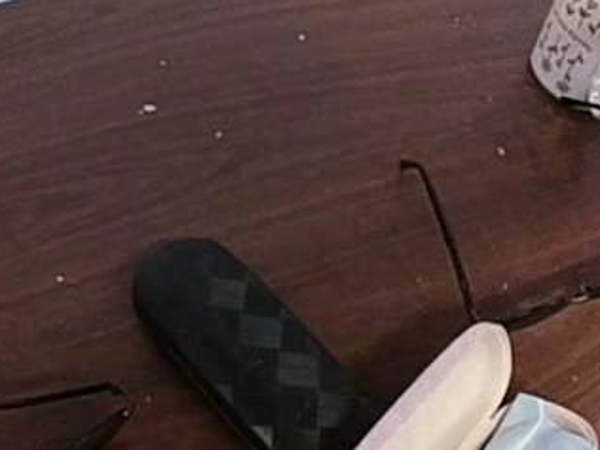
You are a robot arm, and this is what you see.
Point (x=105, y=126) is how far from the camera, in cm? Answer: Depth: 42.3 centimetres.
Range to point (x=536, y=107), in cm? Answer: 47.7 centimetres, roughly.
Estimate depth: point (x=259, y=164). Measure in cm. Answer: Looks like 41.5 centimetres.
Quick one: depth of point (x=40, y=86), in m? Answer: I'd estimate 0.439 metres.
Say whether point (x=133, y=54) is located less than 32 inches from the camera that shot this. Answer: yes
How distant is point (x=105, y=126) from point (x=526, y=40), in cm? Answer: It comes to 36.3 centimetres.
